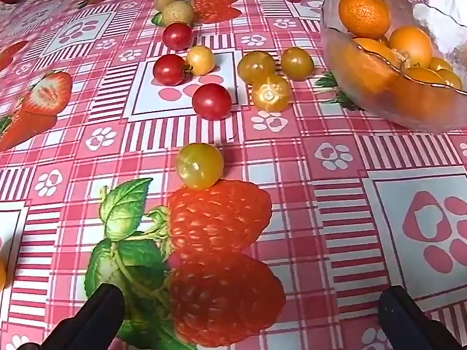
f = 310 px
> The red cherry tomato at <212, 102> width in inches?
0.8 inches
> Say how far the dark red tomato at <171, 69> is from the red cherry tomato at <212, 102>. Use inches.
1.8 inches
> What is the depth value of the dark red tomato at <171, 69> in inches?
6.7 inches
